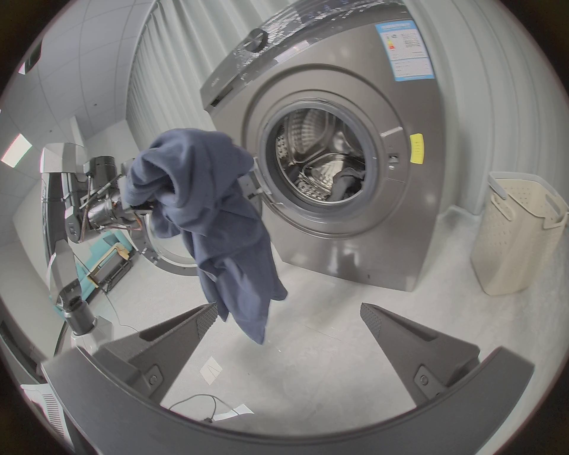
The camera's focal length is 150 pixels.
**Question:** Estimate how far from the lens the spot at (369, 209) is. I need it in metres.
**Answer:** 0.347 metres

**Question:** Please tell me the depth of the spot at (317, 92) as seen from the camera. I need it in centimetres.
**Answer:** 24.7 centimetres

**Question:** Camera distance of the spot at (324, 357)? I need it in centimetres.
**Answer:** 38.3 centimetres

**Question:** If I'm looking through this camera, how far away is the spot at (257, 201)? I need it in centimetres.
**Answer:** 49.7 centimetres

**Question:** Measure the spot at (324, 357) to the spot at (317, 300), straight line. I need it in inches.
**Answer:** 8.5 inches

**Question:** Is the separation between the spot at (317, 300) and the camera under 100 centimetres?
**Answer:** yes

